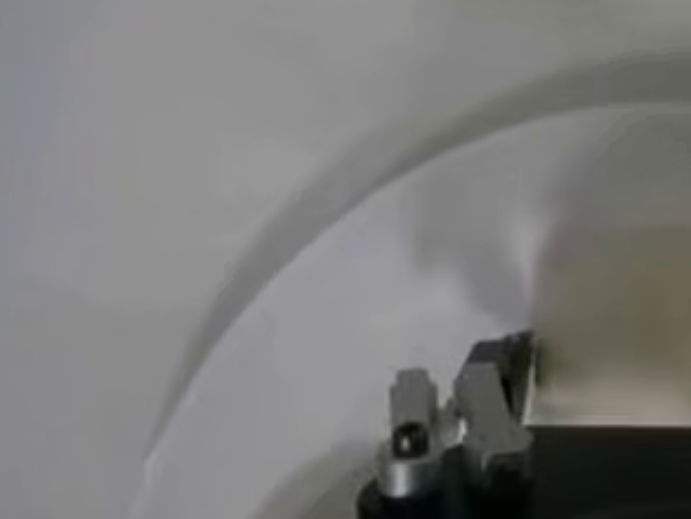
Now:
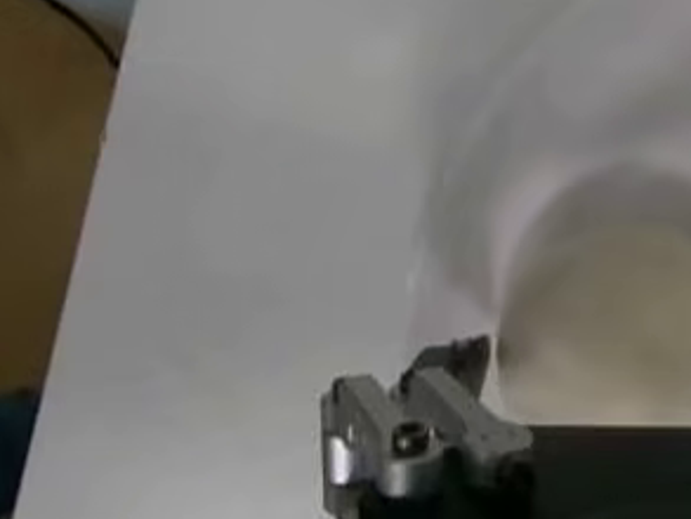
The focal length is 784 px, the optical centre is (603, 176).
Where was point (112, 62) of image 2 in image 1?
out of view
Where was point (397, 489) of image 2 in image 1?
on the gripper
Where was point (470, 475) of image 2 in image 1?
on the gripper
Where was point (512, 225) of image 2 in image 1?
out of view
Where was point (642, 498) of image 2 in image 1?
on the gripper
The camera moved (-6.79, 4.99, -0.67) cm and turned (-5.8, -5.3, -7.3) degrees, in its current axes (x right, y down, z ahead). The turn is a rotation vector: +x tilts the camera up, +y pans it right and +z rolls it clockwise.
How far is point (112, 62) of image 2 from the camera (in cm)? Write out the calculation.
Match in image 1: out of view, so can't triangulate
Depth ≈ 102.9 cm
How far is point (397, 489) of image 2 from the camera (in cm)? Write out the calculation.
Match in image 1: it moves with the camera, so can't triangulate
Depth ≈ 14.2 cm
